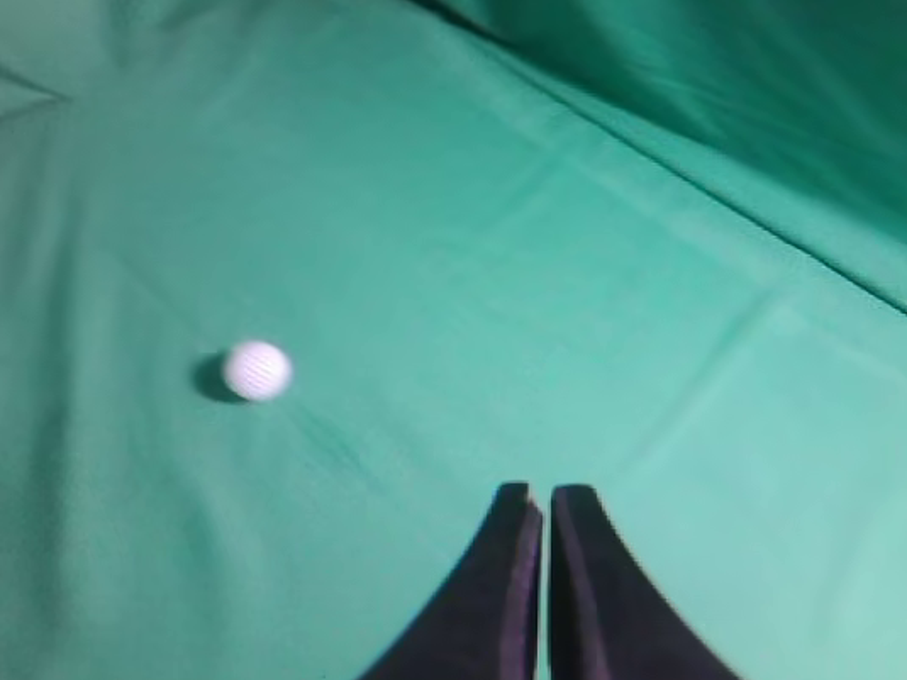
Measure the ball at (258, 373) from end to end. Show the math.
Physical size ≈ 4.1 cm
Endpoints: (258, 341), (258, 401)
Size in the image = 401 - 341 = 60 px
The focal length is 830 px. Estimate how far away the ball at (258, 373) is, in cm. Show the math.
Distance from the camera = focal length · physical size / size in the image = 830 · 4.1 / 60 = 56.7 cm
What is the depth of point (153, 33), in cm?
80.4
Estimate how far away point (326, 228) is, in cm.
69.8
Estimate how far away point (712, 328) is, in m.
0.650
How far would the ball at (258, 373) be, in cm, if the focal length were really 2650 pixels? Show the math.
Distance from the camera = focal length · physical size / size in the image = 2650 · 4.1 / 60 = 181.1 cm
